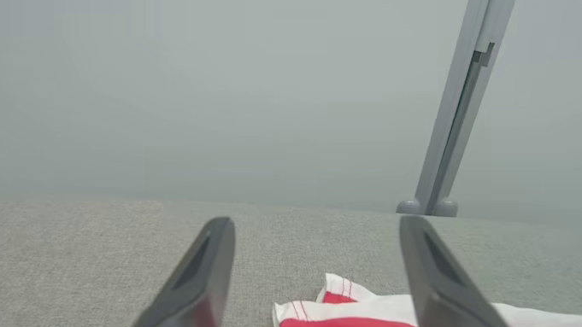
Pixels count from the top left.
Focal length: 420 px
range to the spot at pixel <71, 48> (cm):
59.1
range to the spot at pixel <144, 121> (cm):
63.3
range to the spot at pixel <375, 224> (cm):
37.1
range to the spot at pixel <516, 300> (cm):
27.4
range to the spot at pixel <117, 293> (cm):
25.8
